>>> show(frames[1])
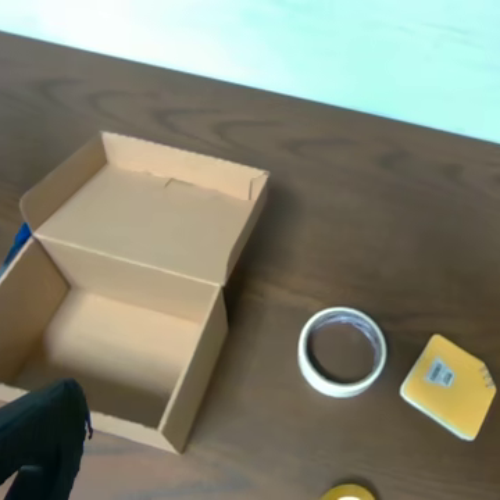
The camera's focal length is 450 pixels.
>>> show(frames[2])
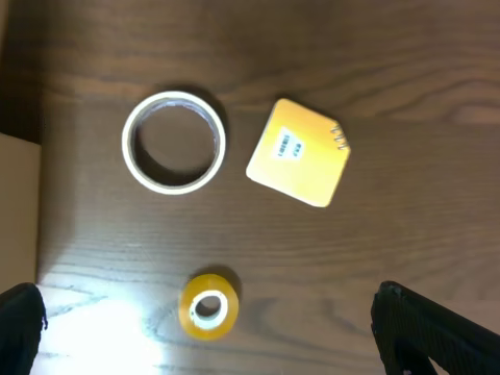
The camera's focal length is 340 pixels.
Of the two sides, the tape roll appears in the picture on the left.
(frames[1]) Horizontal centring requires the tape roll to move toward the left.
